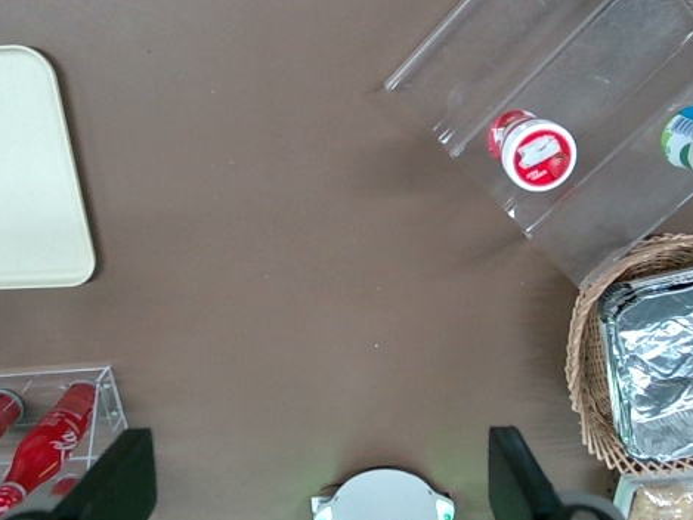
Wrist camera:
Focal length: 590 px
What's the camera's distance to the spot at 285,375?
Approximately 71.2 centimeters
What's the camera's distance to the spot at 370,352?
Approximately 69.6 centimeters
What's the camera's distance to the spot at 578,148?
Approximately 58.9 centimeters
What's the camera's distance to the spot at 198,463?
Approximately 76.2 centimeters
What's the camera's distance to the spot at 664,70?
Approximately 56.9 centimeters
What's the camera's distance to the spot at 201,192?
Approximately 62.5 centimeters
